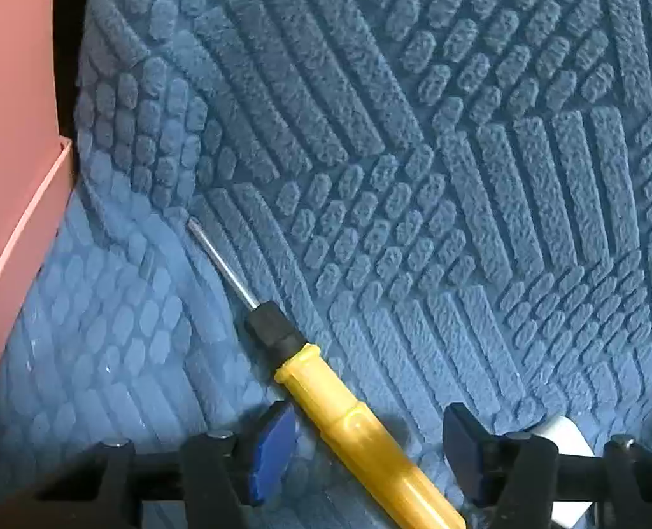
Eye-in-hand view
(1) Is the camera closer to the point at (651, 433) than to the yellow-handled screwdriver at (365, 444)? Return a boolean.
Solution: False
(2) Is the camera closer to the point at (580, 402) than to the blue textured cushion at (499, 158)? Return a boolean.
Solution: False
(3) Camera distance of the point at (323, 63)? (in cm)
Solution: ~13.0 cm.
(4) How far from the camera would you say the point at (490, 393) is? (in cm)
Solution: ~18.9 cm.
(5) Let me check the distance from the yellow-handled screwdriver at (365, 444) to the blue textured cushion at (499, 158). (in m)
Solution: ~0.100 m.
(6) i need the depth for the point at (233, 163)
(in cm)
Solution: ~16.4 cm.
